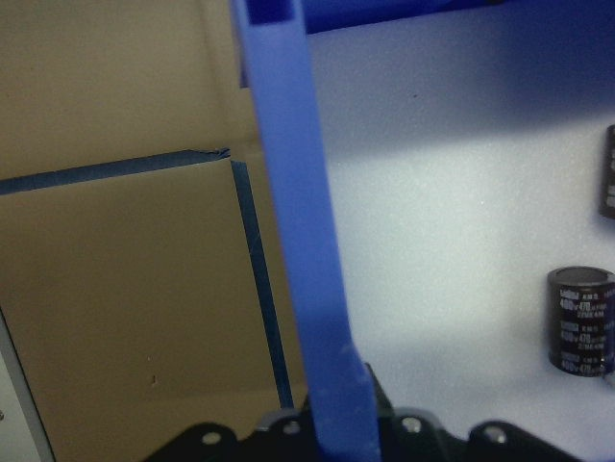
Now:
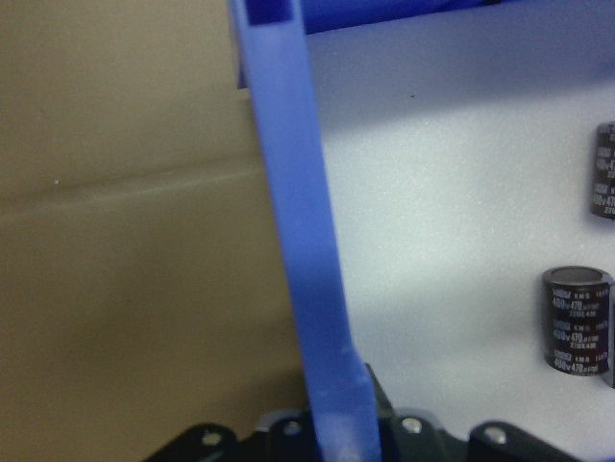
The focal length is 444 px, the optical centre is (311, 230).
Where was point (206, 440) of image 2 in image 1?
on the gripper
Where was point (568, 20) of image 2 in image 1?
out of view
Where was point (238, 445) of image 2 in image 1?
on the gripper
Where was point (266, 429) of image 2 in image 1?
on the gripper
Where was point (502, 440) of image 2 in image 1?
on the gripper
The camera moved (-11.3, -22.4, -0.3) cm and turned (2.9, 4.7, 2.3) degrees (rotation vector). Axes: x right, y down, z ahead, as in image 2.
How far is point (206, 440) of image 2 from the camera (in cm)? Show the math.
Match in image 1: it moves with the camera, so can't triangulate
Estimated depth ~ 10.9 cm
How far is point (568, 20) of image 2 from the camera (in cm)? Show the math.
Match in image 1: out of view, so can't triangulate
Estimated depth ~ 20.2 cm
